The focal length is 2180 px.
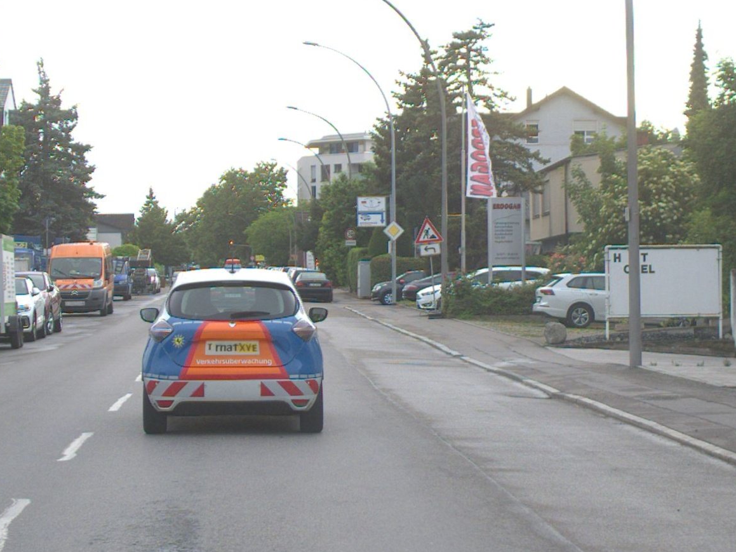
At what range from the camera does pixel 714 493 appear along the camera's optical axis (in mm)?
15398

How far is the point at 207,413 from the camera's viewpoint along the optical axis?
19.5m

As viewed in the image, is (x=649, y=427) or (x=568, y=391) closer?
(x=649, y=427)

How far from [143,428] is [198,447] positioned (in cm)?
237

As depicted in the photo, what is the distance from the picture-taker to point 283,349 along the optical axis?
19.6m

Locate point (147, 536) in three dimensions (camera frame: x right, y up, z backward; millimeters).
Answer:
(-1271, -1491, -12490)

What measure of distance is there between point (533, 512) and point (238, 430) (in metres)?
6.76

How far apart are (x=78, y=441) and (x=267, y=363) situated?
1.89m

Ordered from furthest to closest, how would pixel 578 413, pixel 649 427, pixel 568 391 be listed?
pixel 568 391 > pixel 578 413 > pixel 649 427

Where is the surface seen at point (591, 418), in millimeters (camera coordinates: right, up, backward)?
(2363, -1505, -23101)

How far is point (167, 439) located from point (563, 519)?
6866 millimetres

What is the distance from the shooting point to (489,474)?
16513mm

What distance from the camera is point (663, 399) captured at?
2532 centimetres

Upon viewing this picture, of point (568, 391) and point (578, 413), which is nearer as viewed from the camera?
point (578, 413)

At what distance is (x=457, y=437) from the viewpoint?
20.0 metres

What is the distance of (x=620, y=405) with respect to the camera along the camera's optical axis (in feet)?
80.9

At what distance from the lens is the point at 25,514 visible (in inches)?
545

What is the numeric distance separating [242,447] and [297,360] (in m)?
1.10

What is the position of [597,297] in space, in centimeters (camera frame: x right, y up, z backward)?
(595, -56, -5674)

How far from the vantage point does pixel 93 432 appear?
67.4 feet

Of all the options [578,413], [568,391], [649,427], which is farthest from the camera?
[568,391]

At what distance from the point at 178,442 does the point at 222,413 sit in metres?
0.47
